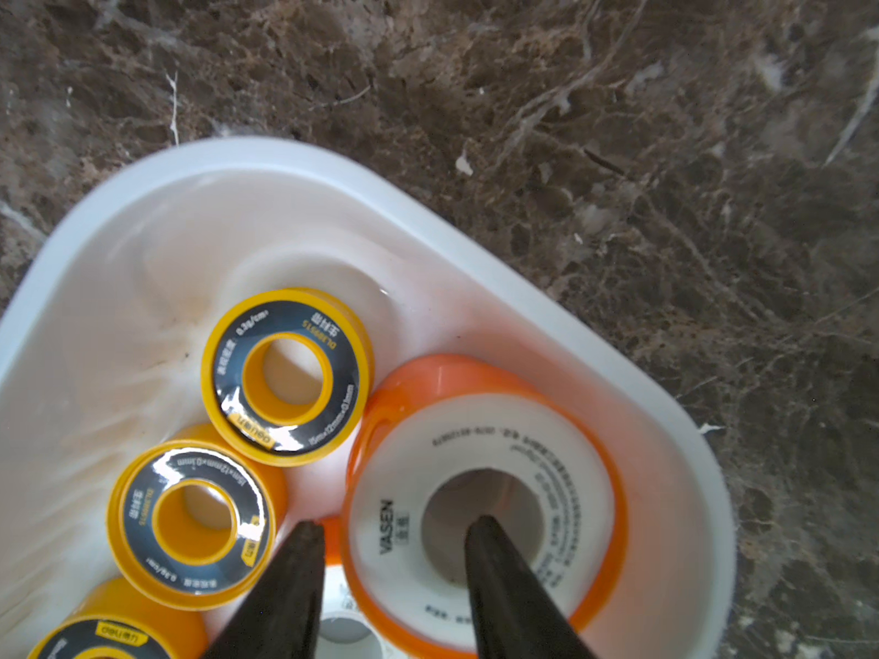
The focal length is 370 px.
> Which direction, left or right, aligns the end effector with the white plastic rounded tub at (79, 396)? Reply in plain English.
The side of the gripper that the white plastic rounded tub at (79, 396) is on is the left.
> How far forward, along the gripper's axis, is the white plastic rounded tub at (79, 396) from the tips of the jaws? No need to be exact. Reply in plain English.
Only counting the approach direction, the white plastic rounded tub at (79, 396) is forward of the fingertip plane by 2 cm.
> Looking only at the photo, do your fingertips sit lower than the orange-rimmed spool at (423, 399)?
Yes.
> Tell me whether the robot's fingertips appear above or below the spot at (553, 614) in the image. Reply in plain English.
The robot's fingertips appear above the spot at (553, 614) in the image.
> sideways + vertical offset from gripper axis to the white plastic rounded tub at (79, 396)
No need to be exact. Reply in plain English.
The in-plane displacement from the gripper axis to the white plastic rounded tub at (79, 396) amounts to 9 cm left and 3 cm up.
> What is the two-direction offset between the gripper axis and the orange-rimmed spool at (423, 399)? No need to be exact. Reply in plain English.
Aligning the claw with the orange-rimmed spool at (423, 399) in the gripper frame takes 1 cm right and 3 cm up.
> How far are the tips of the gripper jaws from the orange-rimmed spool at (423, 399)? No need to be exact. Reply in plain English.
Right now, the orange-rimmed spool at (423, 399) is 3 cm from the gripper tips.
